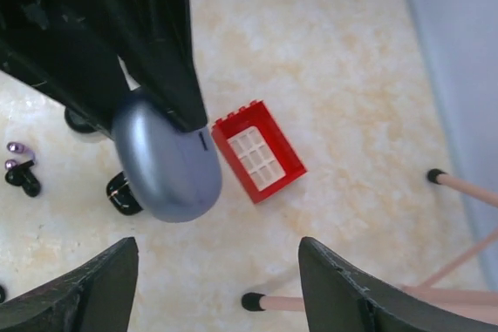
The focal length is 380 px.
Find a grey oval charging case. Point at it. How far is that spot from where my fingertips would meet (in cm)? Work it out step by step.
Where the fingertips would meet: at (218, 246), depth ≈ 14.9 cm
Grey oval charging case: at (167, 157), depth ≈ 16.1 cm
Ahead = object depth − fingertip depth = 16.1 − 14.9 = 1.2 cm
Right of the fingertips ≈ -2.2 cm
Down from the fingertips ≈ -3.6 cm
Distance = √(ahead² + right² + down²) = √(1.2² + (-2.2)² + (-3.6)²) = 4.4 cm
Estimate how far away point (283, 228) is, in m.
0.440
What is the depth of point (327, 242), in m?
0.451
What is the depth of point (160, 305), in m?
0.389
